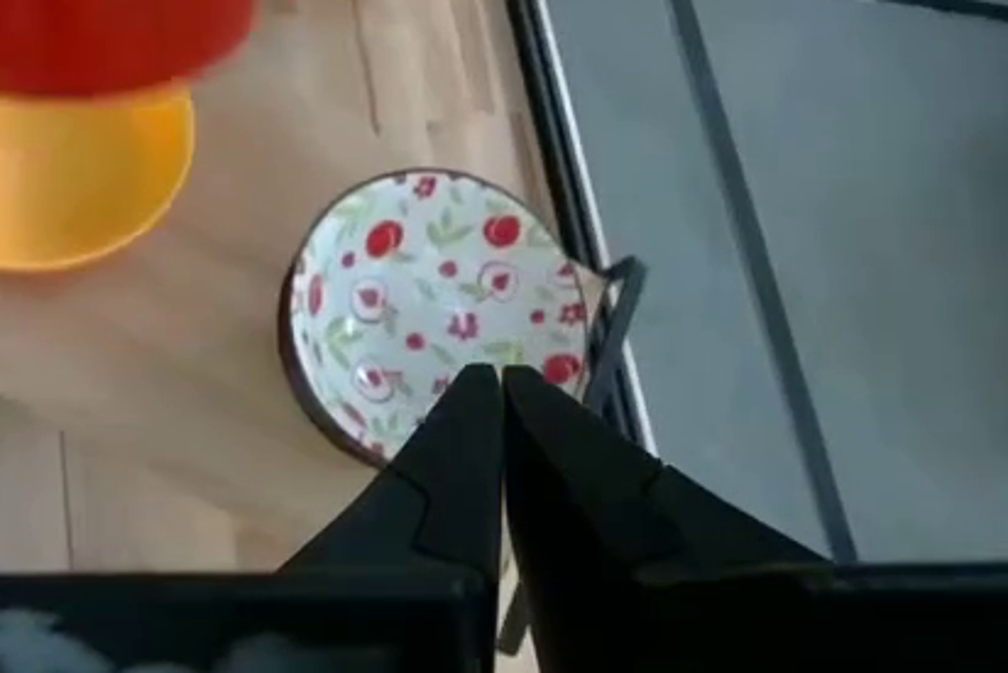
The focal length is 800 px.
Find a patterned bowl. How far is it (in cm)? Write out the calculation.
Pixel: (431, 287)
Edges: (284, 354), (563, 254)
Size in pixels = sqrt((563 - 284)**2 + (354 - 254)**2) = 296 px
True size ~ 12.2 cm
Depth = focal length * true size / size in pixels = 800 * 12.2 / 296 = 33.0 cm
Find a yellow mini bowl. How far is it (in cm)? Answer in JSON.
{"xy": [23, 182], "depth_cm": 32.2}
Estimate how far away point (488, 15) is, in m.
0.67
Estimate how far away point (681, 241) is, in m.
1.80
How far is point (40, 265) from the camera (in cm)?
28.3
